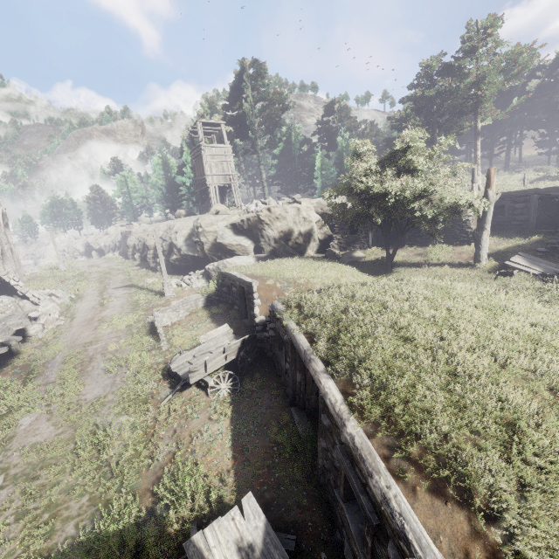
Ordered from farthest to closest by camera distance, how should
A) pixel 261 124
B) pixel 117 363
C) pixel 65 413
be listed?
1. pixel 261 124
2. pixel 117 363
3. pixel 65 413

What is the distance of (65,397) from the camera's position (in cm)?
1043

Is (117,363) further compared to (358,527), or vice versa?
(117,363)

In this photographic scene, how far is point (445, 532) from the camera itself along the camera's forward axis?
3.24 m

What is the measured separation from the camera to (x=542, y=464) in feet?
11.4

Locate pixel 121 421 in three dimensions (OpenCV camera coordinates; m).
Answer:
(-4.95, 4.46, 8.78)

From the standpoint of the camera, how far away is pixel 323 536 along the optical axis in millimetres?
5770

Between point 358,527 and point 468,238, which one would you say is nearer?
point 358,527

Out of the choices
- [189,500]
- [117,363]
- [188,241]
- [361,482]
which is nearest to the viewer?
[361,482]

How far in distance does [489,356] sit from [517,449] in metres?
1.98

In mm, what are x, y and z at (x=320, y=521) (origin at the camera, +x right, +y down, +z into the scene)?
(879, 5244, 6047)

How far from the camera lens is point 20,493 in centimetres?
714

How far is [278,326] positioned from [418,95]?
1101 inches

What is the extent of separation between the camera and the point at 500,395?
451 cm

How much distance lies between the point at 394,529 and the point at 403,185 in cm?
1279

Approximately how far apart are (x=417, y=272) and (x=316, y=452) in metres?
11.6

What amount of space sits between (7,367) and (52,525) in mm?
9910

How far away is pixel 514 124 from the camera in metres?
38.5

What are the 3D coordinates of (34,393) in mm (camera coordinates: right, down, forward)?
(-9313, 4333, 10625)

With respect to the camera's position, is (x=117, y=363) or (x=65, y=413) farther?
(x=117, y=363)

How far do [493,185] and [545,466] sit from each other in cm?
1359

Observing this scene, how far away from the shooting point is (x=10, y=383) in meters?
11.2

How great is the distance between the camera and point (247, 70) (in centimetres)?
3095
